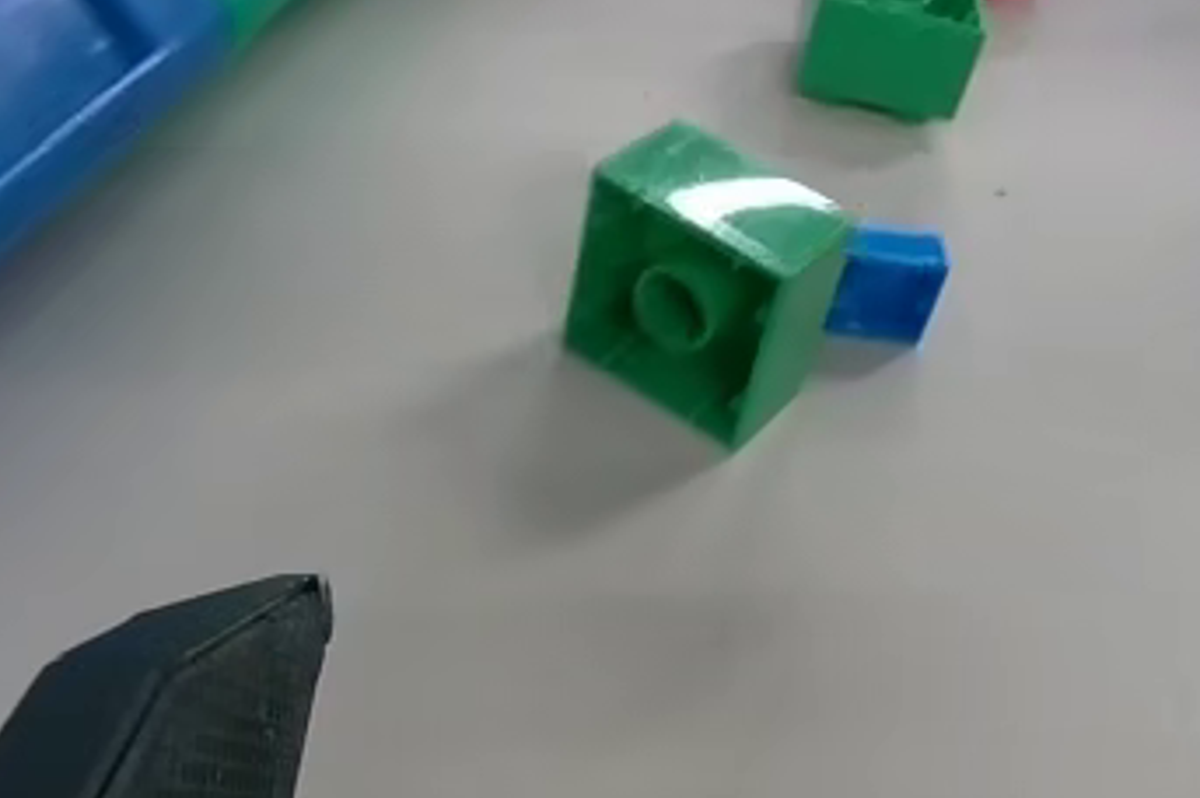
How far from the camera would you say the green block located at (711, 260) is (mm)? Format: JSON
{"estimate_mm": 192}

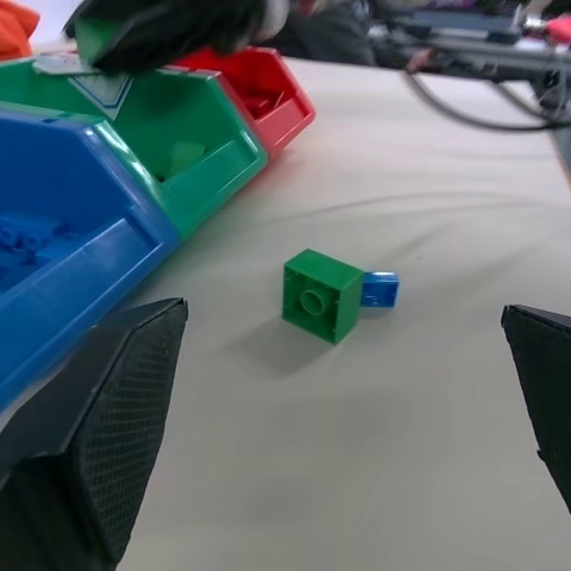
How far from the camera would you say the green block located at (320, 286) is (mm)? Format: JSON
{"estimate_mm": 213}

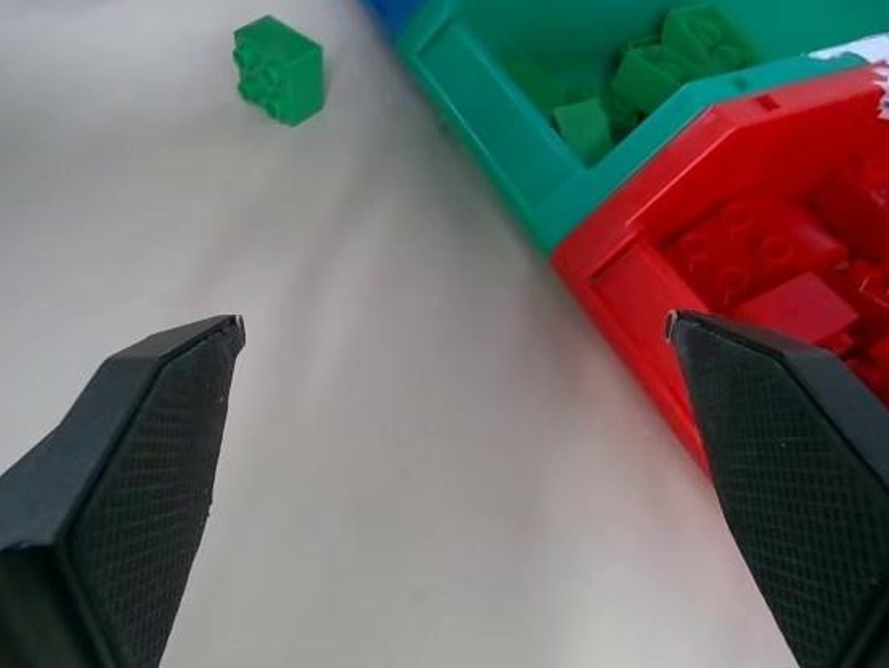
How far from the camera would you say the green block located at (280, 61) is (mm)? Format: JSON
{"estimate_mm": 238}

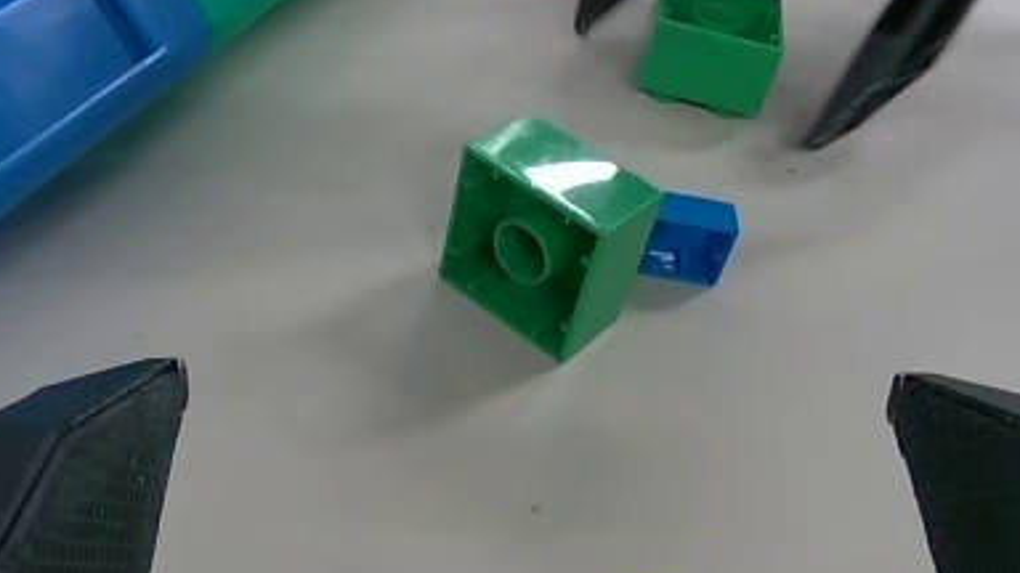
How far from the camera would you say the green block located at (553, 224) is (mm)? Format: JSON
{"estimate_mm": 191}

